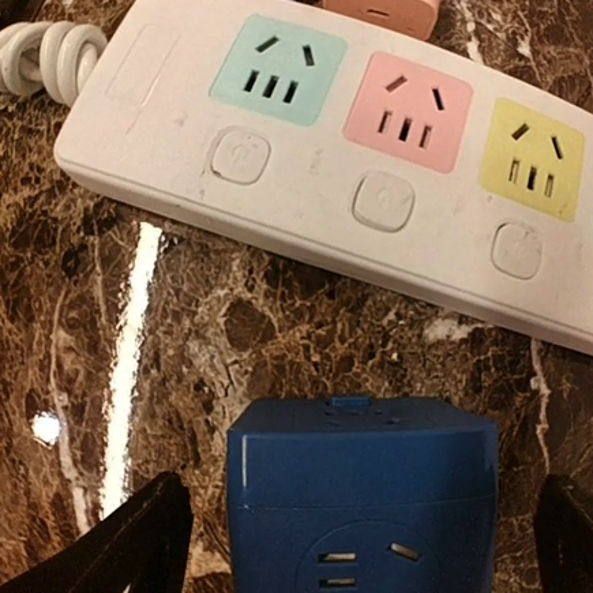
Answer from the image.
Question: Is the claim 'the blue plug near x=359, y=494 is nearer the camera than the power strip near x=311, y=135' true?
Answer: Yes

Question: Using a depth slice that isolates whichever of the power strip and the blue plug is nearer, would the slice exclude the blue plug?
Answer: No

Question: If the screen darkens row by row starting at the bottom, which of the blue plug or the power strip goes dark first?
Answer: The blue plug

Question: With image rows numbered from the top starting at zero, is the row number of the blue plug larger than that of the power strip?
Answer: Yes

